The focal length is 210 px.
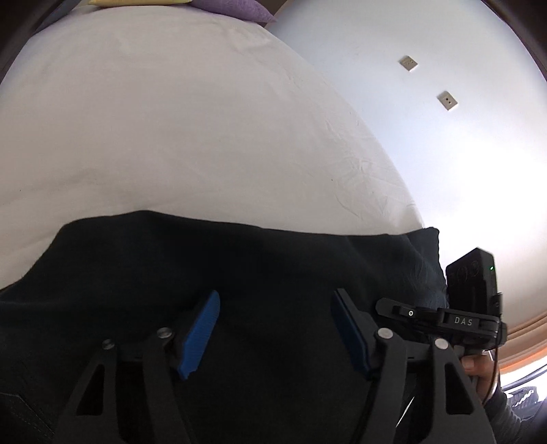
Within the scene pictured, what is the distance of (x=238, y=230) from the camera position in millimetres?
131

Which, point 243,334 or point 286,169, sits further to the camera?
point 286,169

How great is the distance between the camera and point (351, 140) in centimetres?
33.4

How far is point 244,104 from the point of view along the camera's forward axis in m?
0.222

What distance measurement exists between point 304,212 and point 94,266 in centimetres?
17.2

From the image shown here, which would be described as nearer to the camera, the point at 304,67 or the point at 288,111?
the point at 288,111

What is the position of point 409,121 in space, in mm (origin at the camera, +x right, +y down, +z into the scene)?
(799, -660, 912)

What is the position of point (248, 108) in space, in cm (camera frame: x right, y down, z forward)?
(-3.0, -15.2, 22.2)

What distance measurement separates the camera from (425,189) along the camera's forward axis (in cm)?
98.8

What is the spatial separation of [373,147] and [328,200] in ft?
0.897

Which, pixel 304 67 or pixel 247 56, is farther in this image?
pixel 304 67

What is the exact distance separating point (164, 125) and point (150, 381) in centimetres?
18.7

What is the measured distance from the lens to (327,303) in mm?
141

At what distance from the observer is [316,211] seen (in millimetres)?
204

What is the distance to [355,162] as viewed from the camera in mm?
302

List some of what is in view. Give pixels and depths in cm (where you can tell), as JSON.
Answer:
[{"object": "white bed sheet", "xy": [170, 136], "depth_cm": 15.1}, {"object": "purple pillow", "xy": [236, 8]}]

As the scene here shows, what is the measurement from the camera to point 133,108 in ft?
0.457

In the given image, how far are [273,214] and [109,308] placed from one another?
5.44 inches
